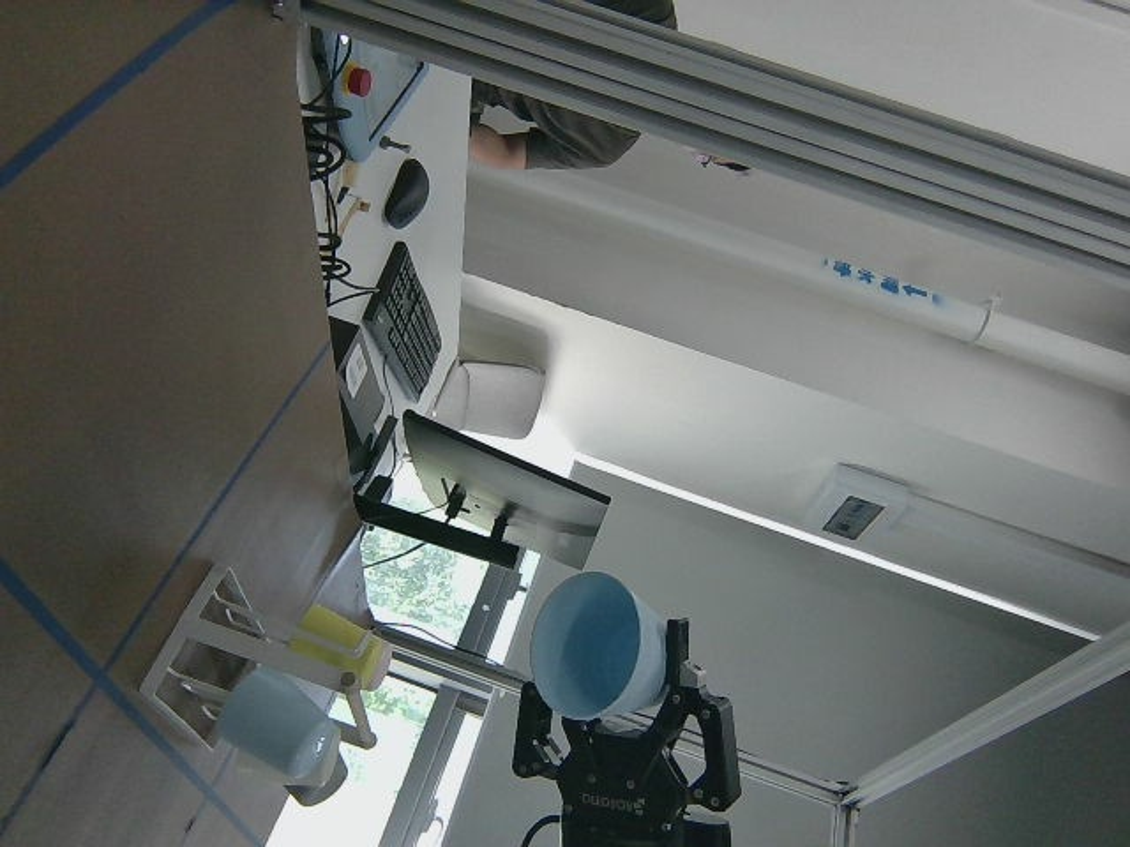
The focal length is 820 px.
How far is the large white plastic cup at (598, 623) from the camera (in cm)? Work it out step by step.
Physical size ~ 9.0 cm
Opposite edges: (598, 572), (598, 717)
Size in the image = 717 - 572 = 145 px
Depth = focal length * physical size / size in the image = 820 * 9.0 / 145 = 50.9 cm
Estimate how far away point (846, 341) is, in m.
2.538
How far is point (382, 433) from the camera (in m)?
1.403
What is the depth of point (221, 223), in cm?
61.2
